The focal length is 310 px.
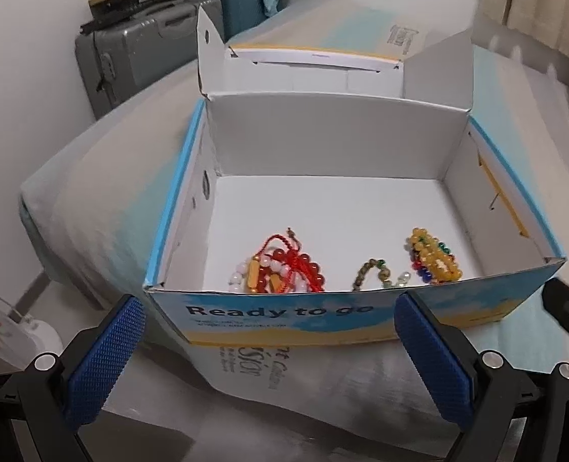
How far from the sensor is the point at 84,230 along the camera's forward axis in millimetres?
366

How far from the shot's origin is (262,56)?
0.501 meters

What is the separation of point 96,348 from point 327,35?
1057mm

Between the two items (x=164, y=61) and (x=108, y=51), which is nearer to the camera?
(x=108, y=51)

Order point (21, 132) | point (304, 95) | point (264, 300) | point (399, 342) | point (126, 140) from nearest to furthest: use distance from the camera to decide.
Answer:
point (264, 300) < point (399, 342) < point (304, 95) < point (126, 140) < point (21, 132)

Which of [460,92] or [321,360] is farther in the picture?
[460,92]

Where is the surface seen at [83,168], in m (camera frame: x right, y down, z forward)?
(-0.309, -0.093, 0.404)

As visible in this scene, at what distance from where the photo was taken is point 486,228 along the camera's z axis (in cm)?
31.9

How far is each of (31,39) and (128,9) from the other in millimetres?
294

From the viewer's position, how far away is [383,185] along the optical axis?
40.4 centimetres

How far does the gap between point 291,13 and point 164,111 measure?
835 millimetres

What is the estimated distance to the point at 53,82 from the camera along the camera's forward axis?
644 mm

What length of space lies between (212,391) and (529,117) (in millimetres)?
1145

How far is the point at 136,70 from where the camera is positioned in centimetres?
65.8

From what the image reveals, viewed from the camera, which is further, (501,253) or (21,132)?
(21,132)

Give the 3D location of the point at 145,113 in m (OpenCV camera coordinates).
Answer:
(-0.246, -0.206, 0.485)

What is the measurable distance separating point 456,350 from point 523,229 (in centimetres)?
26.9

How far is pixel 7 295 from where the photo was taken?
70.4 cm

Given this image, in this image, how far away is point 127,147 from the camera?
0.428 meters

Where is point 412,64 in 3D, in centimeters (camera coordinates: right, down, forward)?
(24.3, -30.4, 48.6)

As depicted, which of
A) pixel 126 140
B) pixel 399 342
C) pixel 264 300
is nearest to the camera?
pixel 264 300

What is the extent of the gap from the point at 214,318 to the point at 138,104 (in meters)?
0.489

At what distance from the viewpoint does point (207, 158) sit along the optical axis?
34.7cm
